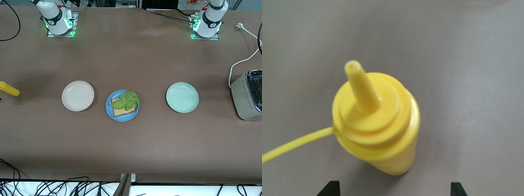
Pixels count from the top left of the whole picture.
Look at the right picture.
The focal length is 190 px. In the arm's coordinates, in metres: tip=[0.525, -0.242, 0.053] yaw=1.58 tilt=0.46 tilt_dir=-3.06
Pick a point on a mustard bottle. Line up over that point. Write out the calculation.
Mustard bottle: at (380, 129)
Going straight down, the gripper lands at: (401, 186)
Gap right in the picture ~ 0.001 m
Gap up in the picture ~ 0.025 m
Picture right, in the arm's axes = (cos(yaw), sin(yaw)) = (cos(1.58), sin(1.58)) = (-0.009, 1.000)
Picture up, in the arm's axes = (-sin(yaw), cos(yaw)) = (-1.000, -0.009)
Move = gap right * picture right + gap up * picture up = 0.001 * (-0.009, 1.000) + 0.025 * (-1.000, -0.009) = (-0.025, 0.001) m
Goal = tip + move = (0.525, -0.242) + (-0.025, 0.001) = (0.500, -0.241) m
Length of the move = sqrt((-0.025)**2 + 0.001**2) = 0.025 m
Lined up to begin with (within 0.02 m)? 0.025 >= 0.02, so no
